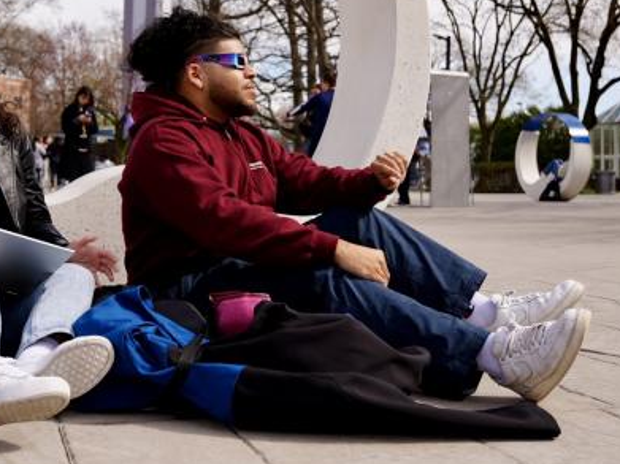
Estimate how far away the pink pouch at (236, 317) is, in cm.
287.9
